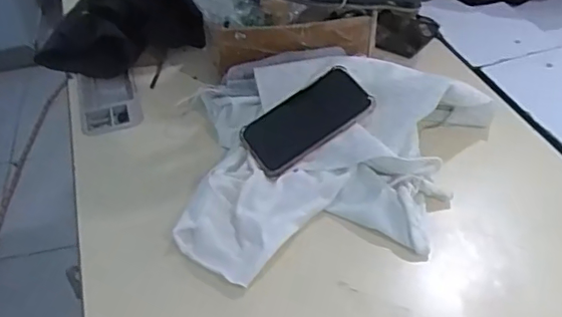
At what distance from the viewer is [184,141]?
0.695 m

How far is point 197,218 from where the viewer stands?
0.565m

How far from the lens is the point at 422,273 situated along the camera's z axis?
0.519m

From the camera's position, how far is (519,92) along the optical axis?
723mm

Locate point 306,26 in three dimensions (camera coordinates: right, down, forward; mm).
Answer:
(32, -166, 702)

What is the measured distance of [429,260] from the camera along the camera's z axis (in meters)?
0.529

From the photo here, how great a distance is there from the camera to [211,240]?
55.0 cm

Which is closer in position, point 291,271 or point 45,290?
point 291,271

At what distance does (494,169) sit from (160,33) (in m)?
0.507

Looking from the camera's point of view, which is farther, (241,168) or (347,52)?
(347,52)

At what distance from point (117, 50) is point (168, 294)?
1.430 feet

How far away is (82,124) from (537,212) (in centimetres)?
55.4

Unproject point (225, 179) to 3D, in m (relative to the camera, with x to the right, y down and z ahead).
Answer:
(-0.060, 0.022, 0.599)

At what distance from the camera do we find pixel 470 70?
0.762 m

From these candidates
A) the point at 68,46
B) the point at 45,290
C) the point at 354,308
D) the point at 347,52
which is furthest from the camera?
the point at 45,290

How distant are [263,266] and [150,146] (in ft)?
0.748

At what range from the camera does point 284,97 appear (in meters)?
0.664

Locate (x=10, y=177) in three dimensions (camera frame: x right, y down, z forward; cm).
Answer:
(-88.6, 6.1, 182.9)

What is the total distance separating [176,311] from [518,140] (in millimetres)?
429

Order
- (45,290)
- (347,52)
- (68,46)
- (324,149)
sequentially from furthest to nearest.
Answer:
(45,290) → (68,46) → (347,52) → (324,149)

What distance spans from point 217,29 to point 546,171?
427 mm

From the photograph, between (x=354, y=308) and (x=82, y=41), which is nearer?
(x=354, y=308)

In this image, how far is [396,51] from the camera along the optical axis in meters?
0.808
